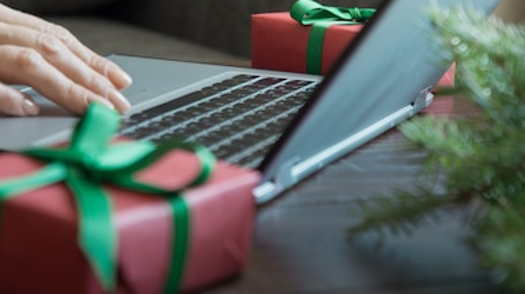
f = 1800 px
- Report the depth value at the red gift box at 294,43.
- 1.36 meters.
